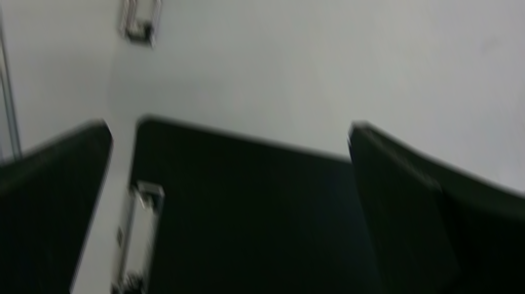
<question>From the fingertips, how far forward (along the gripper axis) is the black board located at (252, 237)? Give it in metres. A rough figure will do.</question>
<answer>Roughly 0.03 meters</answer>
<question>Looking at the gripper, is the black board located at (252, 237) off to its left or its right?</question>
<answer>Right</answer>
